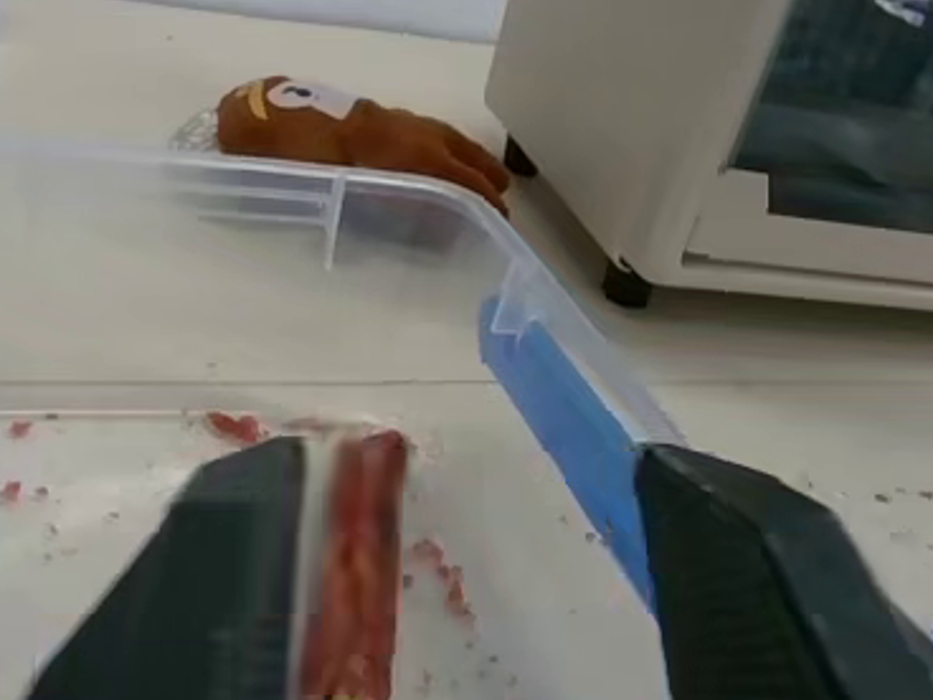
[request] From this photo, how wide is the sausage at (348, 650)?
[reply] I'd put it at 1.6cm.
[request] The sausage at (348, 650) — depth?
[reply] I'd estimate 18.7cm.
